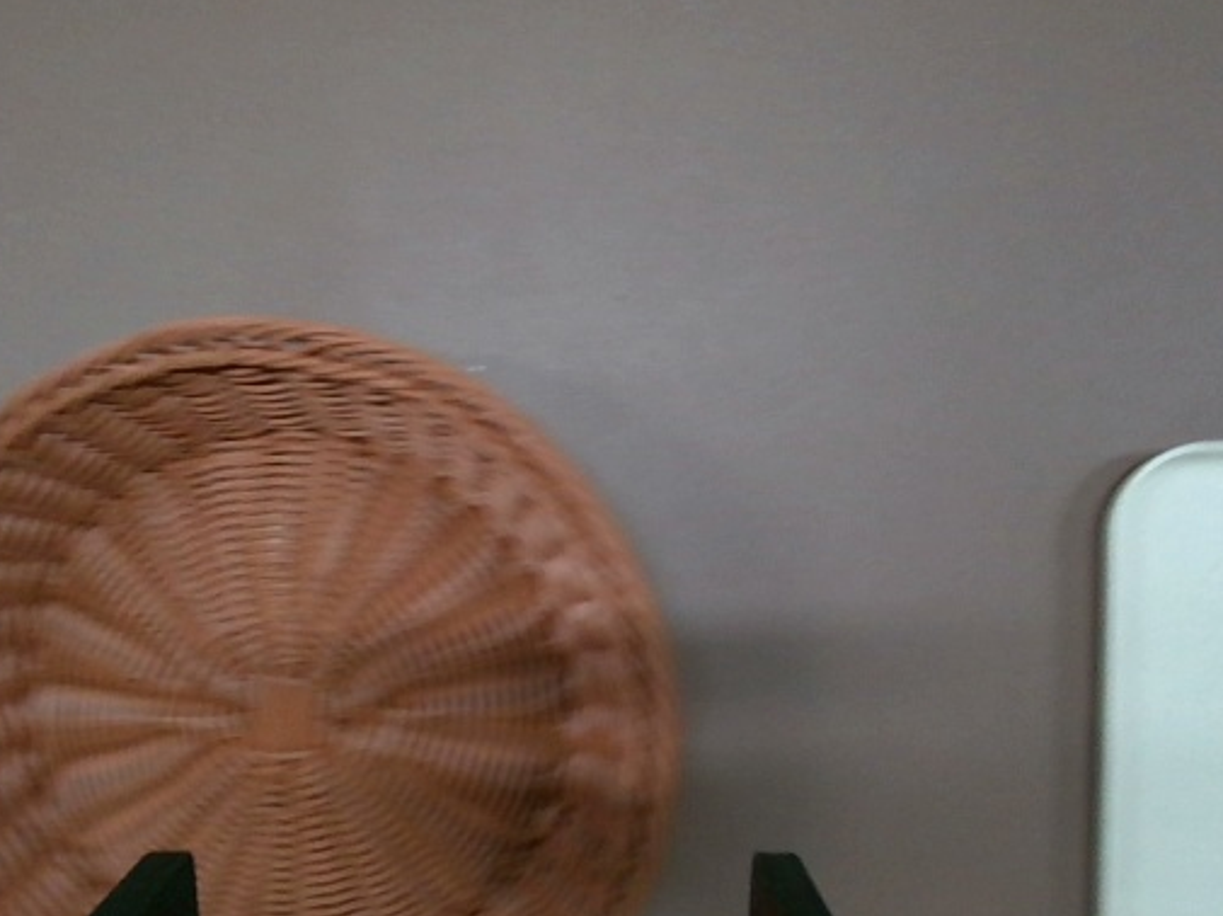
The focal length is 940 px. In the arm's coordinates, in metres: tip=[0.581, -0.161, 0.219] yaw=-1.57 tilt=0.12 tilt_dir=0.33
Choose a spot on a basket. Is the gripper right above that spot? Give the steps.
Basket: at (257, 725)
Going straight down, the gripper lands at: (537, 673)
Error right in the picture ≈ -0.110 m
Error up in the picture ≈ -0.021 m
Picture right, in the arm's axes = (cos(yaw), sin(yaw)) = (cos(-1.57), sin(-1.57)) = (0.001, -1.000)
Picture up, in the arm's axes = (-sin(yaw), cos(yaw)) = (1.000, 0.001)
Move = error right · picture right + error up · picture up = -0.110 · (0.001, -1.000) + (-0.021) · (1.000, 0.001) = (-0.021, 0.110) m
Goal = tip + move = (0.581, -0.161) + (-0.021, 0.110) = (0.560, -0.051) m
Length of the move = √((-0.021)² + 0.110²) = 0.112 m
Lined up (within 0.02 m)? 0.112 ≥ 0.02, so no
